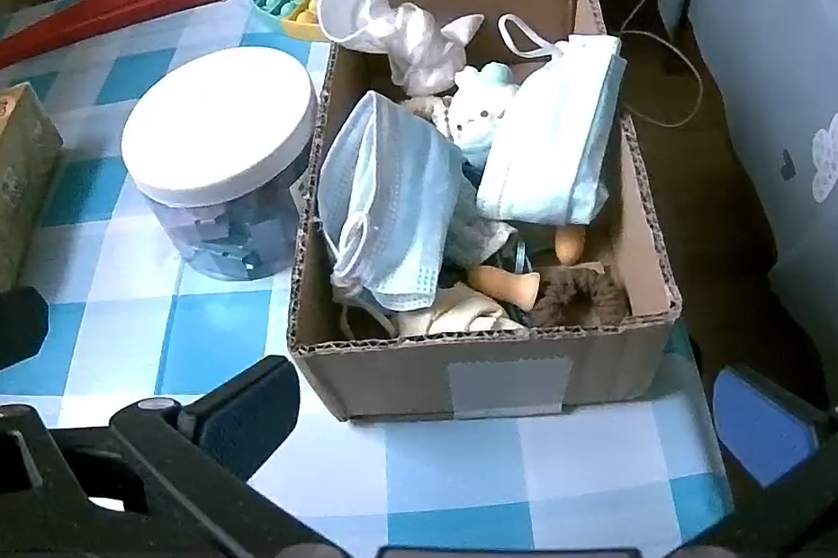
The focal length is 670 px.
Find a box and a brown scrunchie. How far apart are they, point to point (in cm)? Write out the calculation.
Box: at (444, 376), depth ~ 22.5 cm
Brown scrunchie: at (579, 295), depth ~ 27.7 cm
Offset across the image ~ 5.5 cm
Depth offset = 27.7 - 22.5 = 5.2 cm
Straight-line distance = sqrt(offset across the image**2 + depth offset**2) = sqrt(5.5**2 + 5.2**2) = 7.6 cm
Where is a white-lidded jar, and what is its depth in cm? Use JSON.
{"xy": [219, 137], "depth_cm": 26.9}
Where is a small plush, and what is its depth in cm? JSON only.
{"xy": [484, 92], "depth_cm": 30.7}
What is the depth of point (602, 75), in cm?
27.0
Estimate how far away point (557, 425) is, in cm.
25.5
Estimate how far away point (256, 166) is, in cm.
26.0
